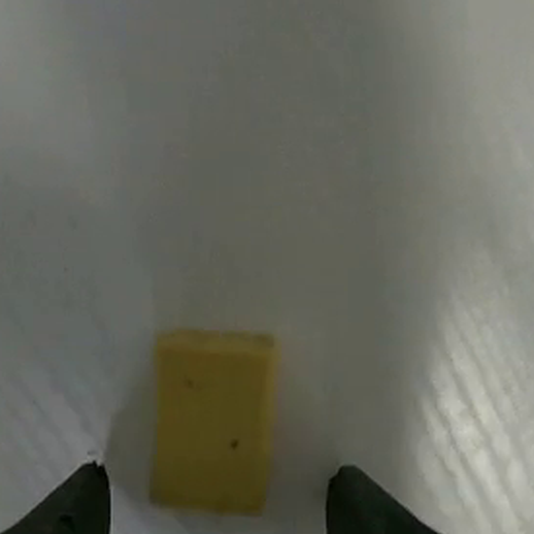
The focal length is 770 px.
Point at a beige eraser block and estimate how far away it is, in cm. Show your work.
Pixel: (214, 420)
Opposite edges: (207, 510), (217, 332)
Size in pixels = sqrt((217 - 207)**2 + (510 - 332)**2) = 178 px
Actual size ~ 3.3 cm
Depth = focal length * actual size / size in pixels = 770 * 3.3 / 178 = 14.3 cm
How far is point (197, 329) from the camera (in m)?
0.14
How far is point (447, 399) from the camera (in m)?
0.14
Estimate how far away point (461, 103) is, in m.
0.13
